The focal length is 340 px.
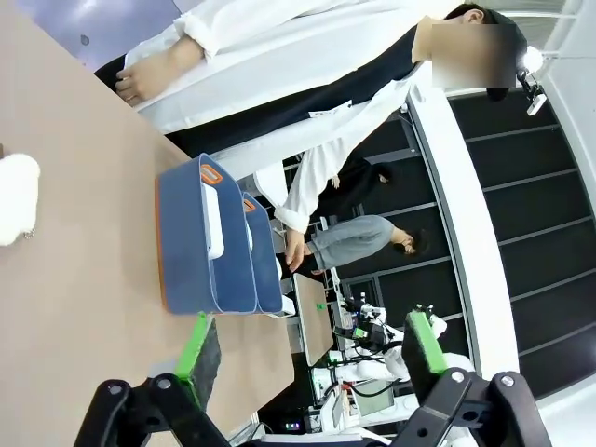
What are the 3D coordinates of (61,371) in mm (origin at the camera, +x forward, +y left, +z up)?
(269, 246, -149)

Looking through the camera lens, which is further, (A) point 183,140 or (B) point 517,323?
(B) point 517,323

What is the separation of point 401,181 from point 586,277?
9.259 ft

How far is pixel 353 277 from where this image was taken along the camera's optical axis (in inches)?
149.34

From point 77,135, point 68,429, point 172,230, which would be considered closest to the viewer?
point 68,429

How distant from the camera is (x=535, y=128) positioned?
3.67 metres

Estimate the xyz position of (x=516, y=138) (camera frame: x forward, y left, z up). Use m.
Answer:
(3.707, -2.892, 1.194)

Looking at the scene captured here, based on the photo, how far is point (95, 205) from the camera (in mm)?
394

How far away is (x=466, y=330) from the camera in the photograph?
11.143 ft

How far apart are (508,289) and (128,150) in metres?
4.07

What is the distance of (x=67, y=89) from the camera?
1.167 ft

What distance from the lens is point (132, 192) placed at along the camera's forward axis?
1.591 feet

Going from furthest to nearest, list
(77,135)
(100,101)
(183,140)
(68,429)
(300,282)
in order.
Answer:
(300,282)
(183,140)
(100,101)
(77,135)
(68,429)

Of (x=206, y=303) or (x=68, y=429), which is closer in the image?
(x=68, y=429)

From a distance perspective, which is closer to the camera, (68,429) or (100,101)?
(68,429)

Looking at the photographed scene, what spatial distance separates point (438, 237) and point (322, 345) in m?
2.21

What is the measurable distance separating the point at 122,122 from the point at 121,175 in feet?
0.32

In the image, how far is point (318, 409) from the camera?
1939mm

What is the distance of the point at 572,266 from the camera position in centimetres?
322.7

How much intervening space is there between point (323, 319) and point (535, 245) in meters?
2.92

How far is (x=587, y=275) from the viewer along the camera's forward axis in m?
3.16

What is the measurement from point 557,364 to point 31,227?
4.75 metres

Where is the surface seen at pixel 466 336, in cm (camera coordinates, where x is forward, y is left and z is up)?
(338.3, -191.4, -122.8)
